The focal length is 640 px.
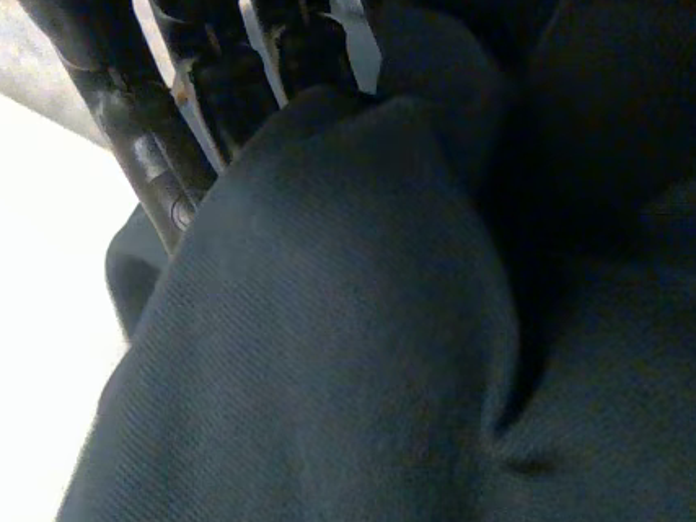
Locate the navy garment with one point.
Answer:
(346,402)

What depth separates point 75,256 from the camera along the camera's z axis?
0.425 m

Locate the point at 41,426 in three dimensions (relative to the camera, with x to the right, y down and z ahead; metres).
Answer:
(-0.182, 0.099, 0.388)

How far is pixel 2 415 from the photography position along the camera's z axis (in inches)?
15.08

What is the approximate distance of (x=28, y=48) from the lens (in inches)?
18.31

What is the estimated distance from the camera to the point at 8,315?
15.80 inches

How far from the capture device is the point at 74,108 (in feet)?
1.576

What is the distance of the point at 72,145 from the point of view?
45.7 cm

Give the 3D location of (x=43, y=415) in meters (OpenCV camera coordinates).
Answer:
(-0.182, 0.092, 0.390)

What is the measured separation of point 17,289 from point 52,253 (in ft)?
0.101

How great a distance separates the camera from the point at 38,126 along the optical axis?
45.6 cm

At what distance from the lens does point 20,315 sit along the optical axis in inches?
15.88
